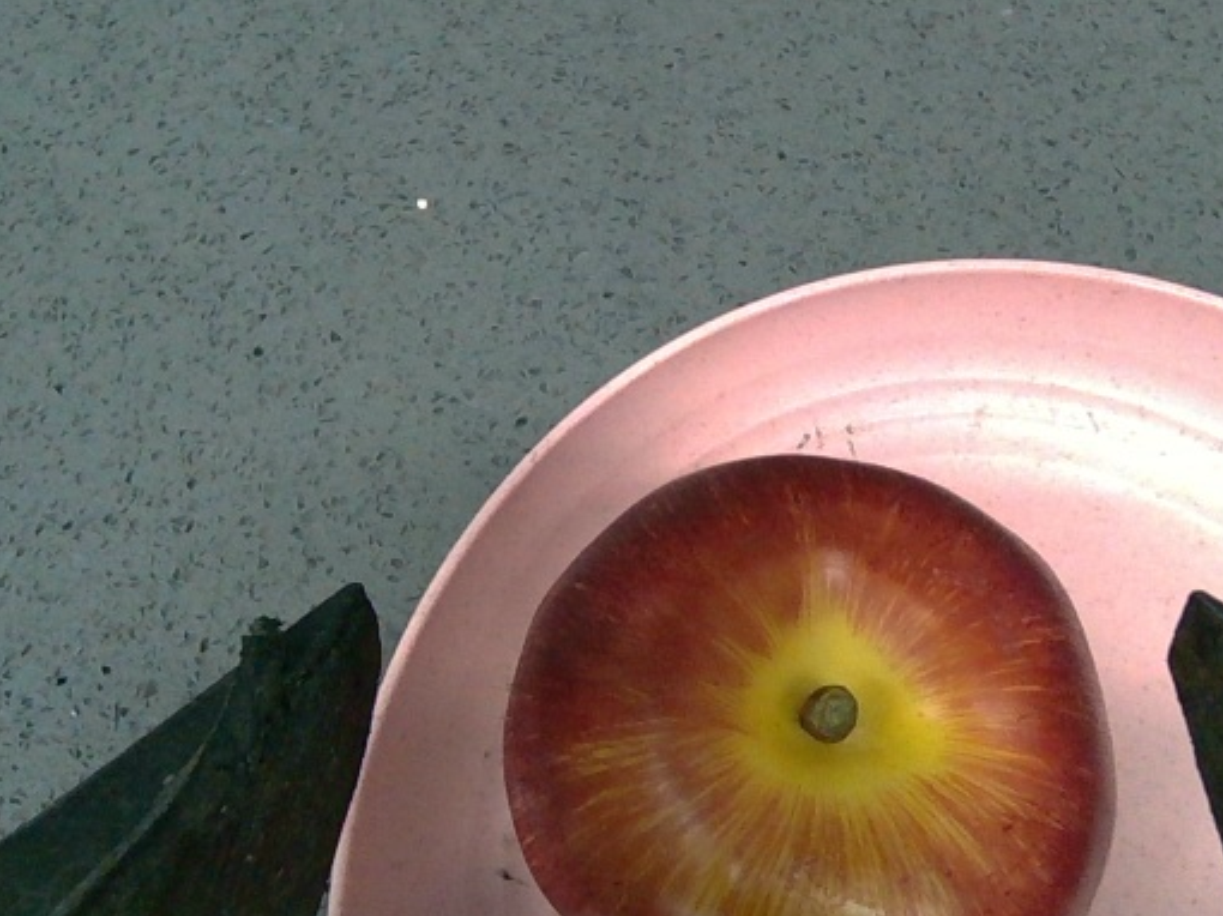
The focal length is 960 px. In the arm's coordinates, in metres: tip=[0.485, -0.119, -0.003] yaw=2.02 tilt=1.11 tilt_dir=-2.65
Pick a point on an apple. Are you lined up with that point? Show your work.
Apple: pixel (811, 758)
Where the gripper would land, going straight down: (768, 640)
Offset right in the picture ≈ 0.004 m
Offset up in the picture ≈ -0.012 m
Picture right, in the arm's axes = (cos(yaw), sin(yaw)) = (cos(2.02), sin(2.02)) = (-0.434, 0.901)
Picture up, in the arm's axes = (-sin(yaw), cos(yaw)) = (-0.901, -0.434)
Move = offset right × picture right + offset up × picture up = 0.004 × (-0.434, 0.901) + (-0.012) × (-0.901, -0.434) = (0.009, 0.009) m
Target = tip + move = (0.485, -0.119) + (0.009, 0.009) = (0.494, -0.110) m
Length of the move = √(0.009² + 0.009²) = 0.013 m
Lined up (within 0.02 m)? 0.013 < 0.02, so yes
